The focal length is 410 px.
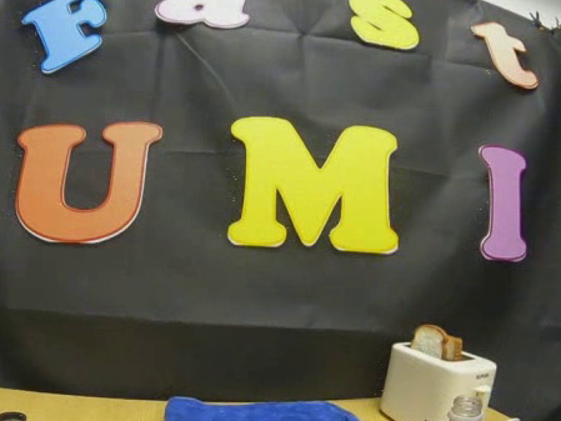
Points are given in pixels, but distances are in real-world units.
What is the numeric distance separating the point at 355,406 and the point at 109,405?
48.4cm

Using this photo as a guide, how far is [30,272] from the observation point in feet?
2.145

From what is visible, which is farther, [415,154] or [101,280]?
[415,154]

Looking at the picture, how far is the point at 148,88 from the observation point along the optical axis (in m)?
0.826

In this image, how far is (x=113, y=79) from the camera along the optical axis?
0.822 meters

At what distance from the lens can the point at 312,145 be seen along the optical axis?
2.680ft

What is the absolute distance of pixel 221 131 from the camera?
0.805 meters

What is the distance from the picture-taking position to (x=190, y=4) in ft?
2.947

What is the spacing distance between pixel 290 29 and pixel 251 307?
0.753 m

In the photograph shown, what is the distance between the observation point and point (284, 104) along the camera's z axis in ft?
2.744

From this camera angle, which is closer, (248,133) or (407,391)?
(407,391)

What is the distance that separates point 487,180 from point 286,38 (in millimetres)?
579

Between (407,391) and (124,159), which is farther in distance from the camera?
(124,159)

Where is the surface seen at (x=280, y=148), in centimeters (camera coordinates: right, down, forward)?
(0.4, -14.4, 80.5)

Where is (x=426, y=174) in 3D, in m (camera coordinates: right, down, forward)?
(0.319, -0.103, 0.834)

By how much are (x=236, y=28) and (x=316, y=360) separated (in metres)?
0.864

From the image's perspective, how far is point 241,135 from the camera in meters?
0.803

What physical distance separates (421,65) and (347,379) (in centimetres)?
85.5

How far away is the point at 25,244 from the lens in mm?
669

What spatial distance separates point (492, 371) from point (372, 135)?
1.850 feet

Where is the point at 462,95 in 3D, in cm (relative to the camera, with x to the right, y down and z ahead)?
(47.1, -35.3, 90.7)
